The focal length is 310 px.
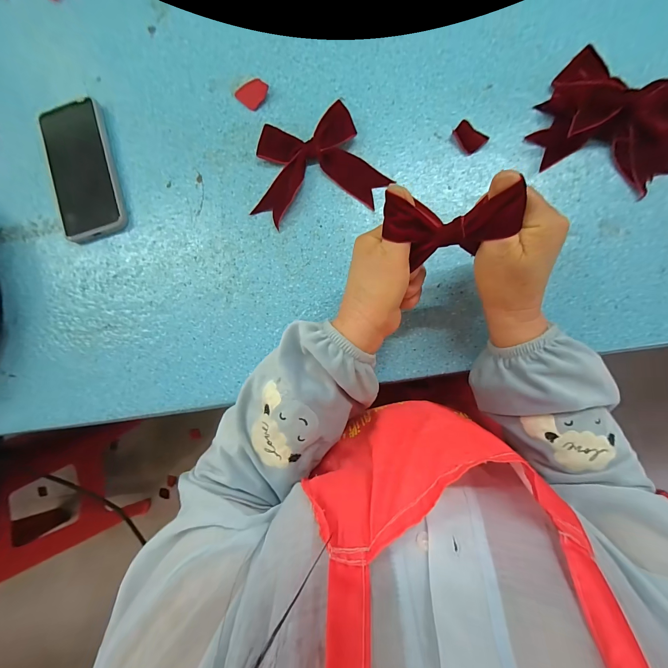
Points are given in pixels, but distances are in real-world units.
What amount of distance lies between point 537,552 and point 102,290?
0.477 m

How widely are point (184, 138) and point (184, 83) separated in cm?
6.9

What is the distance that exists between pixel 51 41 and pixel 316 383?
0.552 metres

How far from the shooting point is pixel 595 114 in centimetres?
29.1

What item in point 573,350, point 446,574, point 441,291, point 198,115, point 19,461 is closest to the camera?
point 446,574

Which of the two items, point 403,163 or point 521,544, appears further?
point 403,163

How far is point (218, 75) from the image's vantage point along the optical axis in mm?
365

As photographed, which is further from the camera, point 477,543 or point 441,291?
point 441,291

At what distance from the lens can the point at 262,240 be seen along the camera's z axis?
0.354 meters

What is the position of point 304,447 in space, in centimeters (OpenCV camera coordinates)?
(-2.5, 9.6, 26.2)

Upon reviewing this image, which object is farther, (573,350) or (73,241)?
(73,241)

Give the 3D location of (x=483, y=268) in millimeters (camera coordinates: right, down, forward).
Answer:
(114, -50, 236)

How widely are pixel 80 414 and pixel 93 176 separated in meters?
0.282

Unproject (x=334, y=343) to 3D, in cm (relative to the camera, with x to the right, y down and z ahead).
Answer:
(0.0, 0.7, 25.3)

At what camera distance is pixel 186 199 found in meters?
0.366

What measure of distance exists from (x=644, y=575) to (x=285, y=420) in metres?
0.252

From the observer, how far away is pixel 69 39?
38.7 centimetres

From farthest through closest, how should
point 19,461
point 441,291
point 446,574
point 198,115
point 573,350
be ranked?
point 19,461 > point 198,115 > point 441,291 > point 573,350 > point 446,574

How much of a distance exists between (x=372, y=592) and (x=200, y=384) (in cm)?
26.8

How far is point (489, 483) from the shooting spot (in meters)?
0.231

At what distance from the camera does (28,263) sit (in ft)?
1.254

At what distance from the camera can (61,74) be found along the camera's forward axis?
385 millimetres

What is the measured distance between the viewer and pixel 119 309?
0.367m
